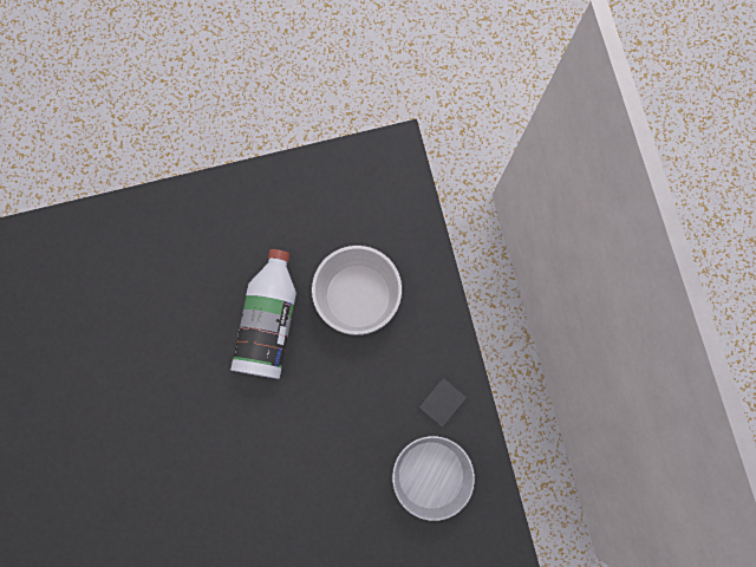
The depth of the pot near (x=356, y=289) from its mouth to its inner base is 5.9 cm.
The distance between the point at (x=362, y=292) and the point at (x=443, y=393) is 19.2 cm.
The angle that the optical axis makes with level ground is 80 degrees.
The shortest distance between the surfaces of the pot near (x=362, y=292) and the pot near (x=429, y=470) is 16.1 cm.
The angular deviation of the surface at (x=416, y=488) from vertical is 90 degrees.
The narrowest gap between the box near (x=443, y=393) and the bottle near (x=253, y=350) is 20.5 cm.
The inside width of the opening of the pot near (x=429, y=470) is 10.7 cm.
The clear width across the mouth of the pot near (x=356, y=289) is 11.8 cm.
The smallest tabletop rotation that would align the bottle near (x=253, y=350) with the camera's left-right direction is 80 degrees.
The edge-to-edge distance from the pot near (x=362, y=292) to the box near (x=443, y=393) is 11.6 cm.
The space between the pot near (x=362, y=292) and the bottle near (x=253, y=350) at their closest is 2.8 cm.
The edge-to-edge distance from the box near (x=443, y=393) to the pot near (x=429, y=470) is 2.1 cm.
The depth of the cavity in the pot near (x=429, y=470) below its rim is 4.8 cm.
